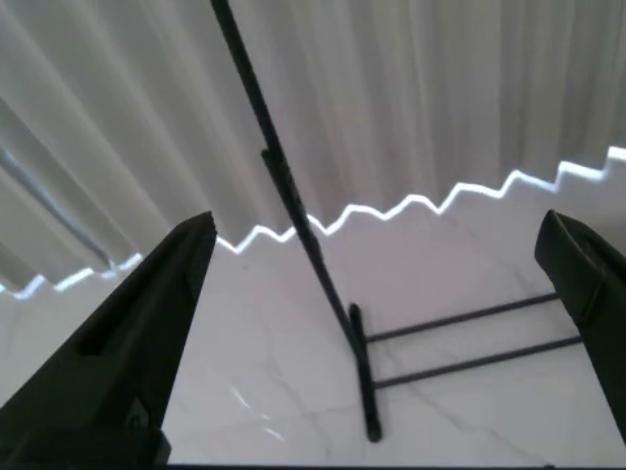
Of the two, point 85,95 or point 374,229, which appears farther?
point 374,229

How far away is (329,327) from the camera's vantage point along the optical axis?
1281mm

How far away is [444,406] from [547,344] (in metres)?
0.317

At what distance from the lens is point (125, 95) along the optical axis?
123.9cm

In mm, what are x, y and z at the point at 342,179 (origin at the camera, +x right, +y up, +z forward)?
(104, 192, 1480)

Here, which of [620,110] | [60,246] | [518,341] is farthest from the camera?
[60,246]

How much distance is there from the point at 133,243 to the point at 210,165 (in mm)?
467

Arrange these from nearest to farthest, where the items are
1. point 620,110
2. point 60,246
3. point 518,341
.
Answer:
point 518,341
point 620,110
point 60,246

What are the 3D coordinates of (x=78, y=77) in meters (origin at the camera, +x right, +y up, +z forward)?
(-0.632, 0.426, 1.196)

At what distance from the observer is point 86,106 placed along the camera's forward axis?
125.0 centimetres

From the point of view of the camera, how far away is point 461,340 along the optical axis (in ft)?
3.725

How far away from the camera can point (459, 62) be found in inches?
46.88

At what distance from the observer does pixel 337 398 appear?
1.122m

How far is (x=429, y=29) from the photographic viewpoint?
112.5 cm

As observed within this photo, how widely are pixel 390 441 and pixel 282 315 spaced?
511mm

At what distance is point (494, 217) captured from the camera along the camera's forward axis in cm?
140.0

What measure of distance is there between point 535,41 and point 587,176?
1.765 feet

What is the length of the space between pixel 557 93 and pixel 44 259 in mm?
1881

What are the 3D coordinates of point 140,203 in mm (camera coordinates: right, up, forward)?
(-584, 108, 1494)

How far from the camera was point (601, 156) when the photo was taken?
54.09 inches

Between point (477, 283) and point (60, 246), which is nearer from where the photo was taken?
point (477, 283)

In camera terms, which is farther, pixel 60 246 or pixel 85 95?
pixel 60 246

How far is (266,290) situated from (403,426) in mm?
629
